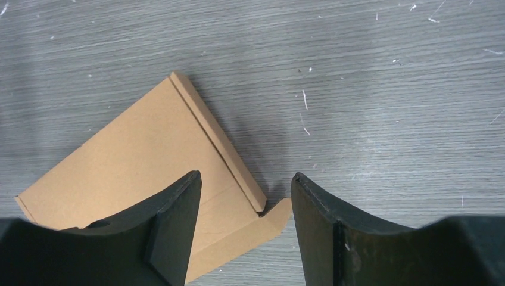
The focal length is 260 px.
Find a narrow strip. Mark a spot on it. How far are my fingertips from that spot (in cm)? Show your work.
Where the fingertips would meet: pixel (244, 177), depth ≈ 14.9 cm
Narrow strip: pixel (217, 140), depth ≈ 20.2 cm
Ahead = object depth - fingertip depth = 20.2 - 14.9 = 5.3 cm
Right of the fingertips ≈ -2.2 cm
Down from the fingertips ≈ -2.3 cm
Distance = sqrt(ahead^2 + right^2 + down^2) = sqrt(5.3^2 + (-2.2)^2 + (-2.3)^2) = 6.2 cm
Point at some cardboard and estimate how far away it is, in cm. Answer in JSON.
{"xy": [131, 158], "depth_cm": 21.5}
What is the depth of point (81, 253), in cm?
4.7
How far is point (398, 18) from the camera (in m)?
0.20
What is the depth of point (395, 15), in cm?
19.7
